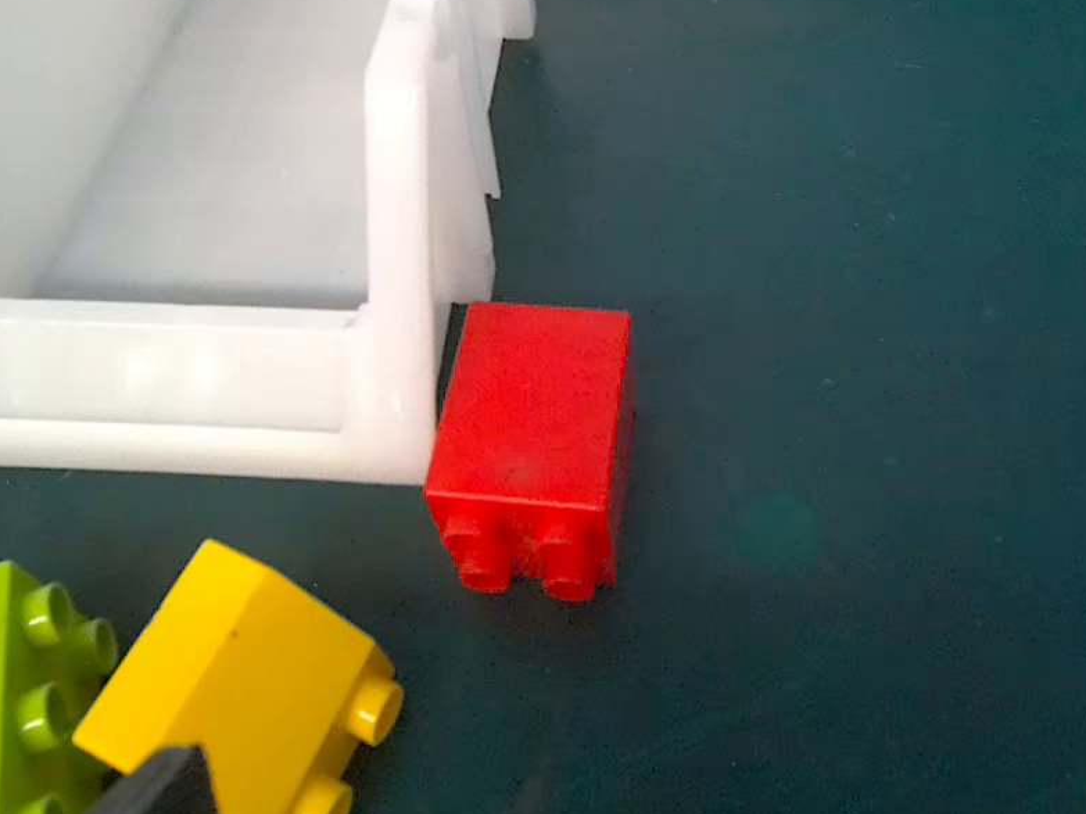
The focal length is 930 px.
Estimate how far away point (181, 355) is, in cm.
17.0
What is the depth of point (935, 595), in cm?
17.9
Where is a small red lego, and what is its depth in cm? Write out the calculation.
Pixel: (538, 418)
Endpoints: (437, 438), (627, 461)
Size in pixels = sqrt((627 - 437)^2 + (461 - 438)^2) = 191 px
True size: about 3.4 cm
Distance from the camera = focal length * true size / size in pixels = 930 * 3.4 / 191 = 16.6 cm
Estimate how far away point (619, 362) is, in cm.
17.2
